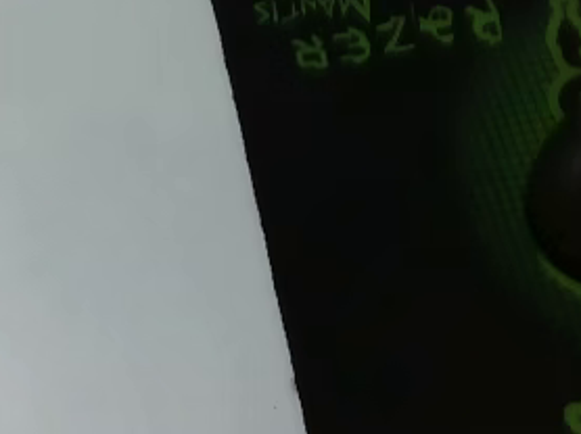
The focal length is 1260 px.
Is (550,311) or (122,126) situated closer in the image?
(550,311)

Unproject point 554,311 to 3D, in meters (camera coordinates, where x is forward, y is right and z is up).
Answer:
(0.379, 0.077, -0.027)

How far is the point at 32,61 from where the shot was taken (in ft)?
1.374

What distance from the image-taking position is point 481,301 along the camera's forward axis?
38.0cm

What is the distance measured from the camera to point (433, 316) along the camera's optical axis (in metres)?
0.377

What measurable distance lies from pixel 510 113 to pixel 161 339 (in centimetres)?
13.4

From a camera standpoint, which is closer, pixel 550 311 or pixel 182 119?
pixel 550 311

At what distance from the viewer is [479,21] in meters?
0.427

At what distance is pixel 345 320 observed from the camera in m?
0.376

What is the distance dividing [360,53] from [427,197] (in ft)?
0.188

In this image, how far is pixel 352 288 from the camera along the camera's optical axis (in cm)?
38.1

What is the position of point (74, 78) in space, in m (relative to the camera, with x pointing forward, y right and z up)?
(0.416, -0.072, 0.046)

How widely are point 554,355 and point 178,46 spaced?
0.156 m

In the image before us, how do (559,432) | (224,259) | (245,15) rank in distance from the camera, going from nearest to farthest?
(559,432) < (224,259) < (245,15)

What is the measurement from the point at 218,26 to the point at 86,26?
45 mm

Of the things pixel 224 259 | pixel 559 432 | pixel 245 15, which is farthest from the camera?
pixel 245 15

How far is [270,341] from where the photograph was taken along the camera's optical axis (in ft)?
1.230

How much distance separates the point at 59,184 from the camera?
39.7 cm

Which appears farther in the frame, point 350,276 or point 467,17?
point 467,17

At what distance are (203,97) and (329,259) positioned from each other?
7.1cm

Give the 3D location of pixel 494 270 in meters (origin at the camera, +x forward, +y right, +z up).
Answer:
(0.385, 0.061, -0.016)

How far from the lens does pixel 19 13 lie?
428 millimetres
